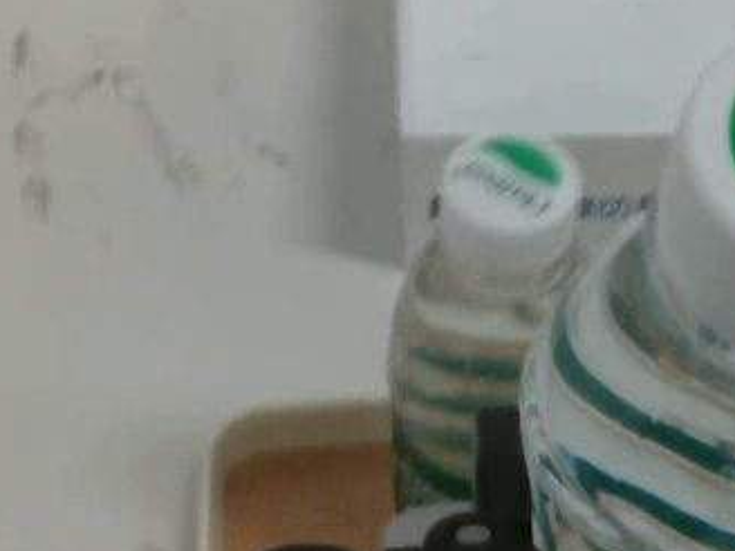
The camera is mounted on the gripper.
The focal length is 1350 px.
- point (597,211)-to-point (556,101) depth gap: 8.3cm
- point (500,157)-to-point (321,247) depth gap: 22.7cm
- point (303,328) range from camera: 51.4cm
- more remote of point (169,431) and point (23,104): point (23,104)
- Euclidean point (303,328)–point (23,104): 16.6cm
